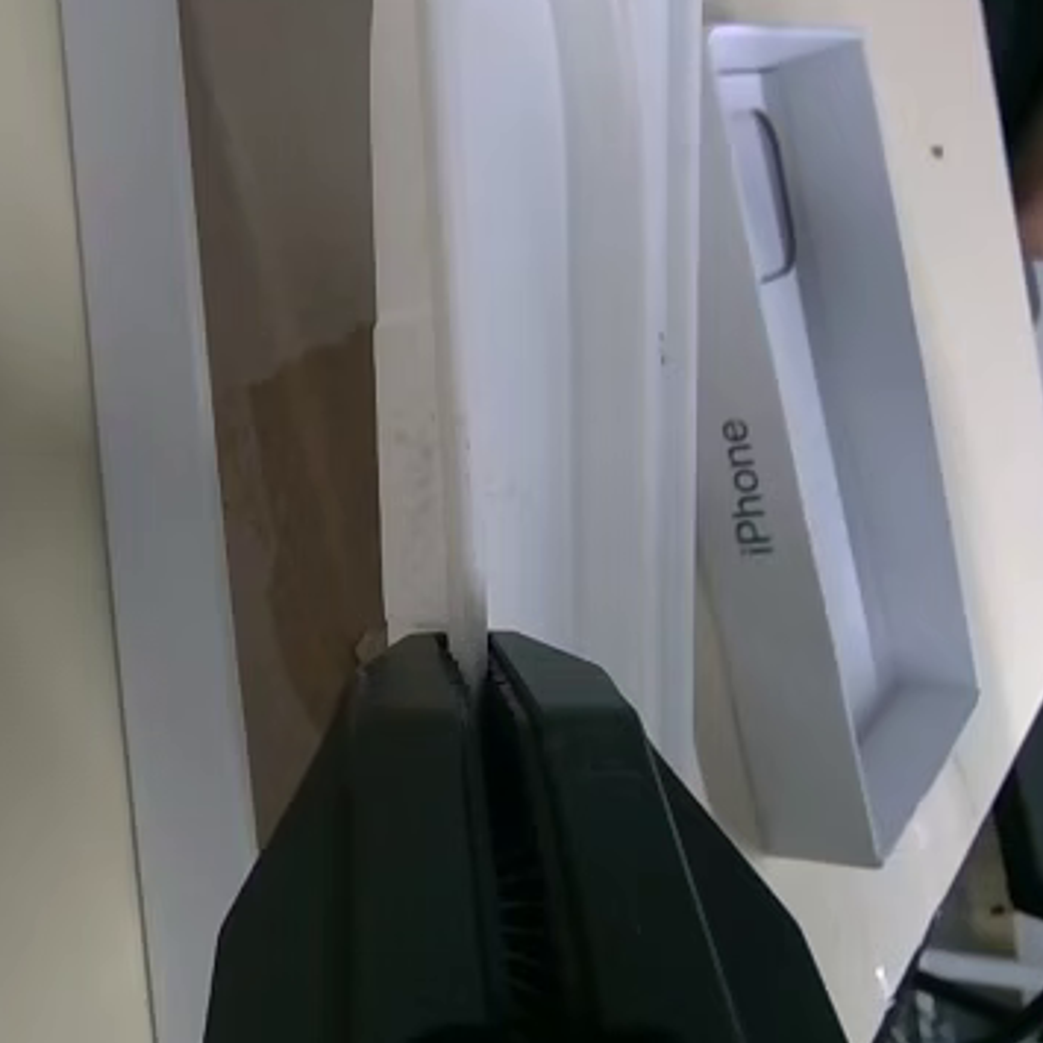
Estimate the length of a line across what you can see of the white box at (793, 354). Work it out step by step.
Real span ≈ 19.2 cm
Edge pixels: (738, 28), (881, 862)
Span in the image = sqrt((881 - 738)^2 + (862 - 28)^2) = 846 px
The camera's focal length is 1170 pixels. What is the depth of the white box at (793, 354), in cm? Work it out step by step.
Depth = focal length * real span / span in the image = 1170 * 19.2 / 846 = 26.6 cm
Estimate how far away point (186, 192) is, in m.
0.128
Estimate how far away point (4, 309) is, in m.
0.126
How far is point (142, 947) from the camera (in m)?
0.134
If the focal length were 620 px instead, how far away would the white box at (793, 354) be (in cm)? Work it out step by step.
Depth = focal length * real span / span in the image = 620 * 19.2 / 846 = 14.1 cm
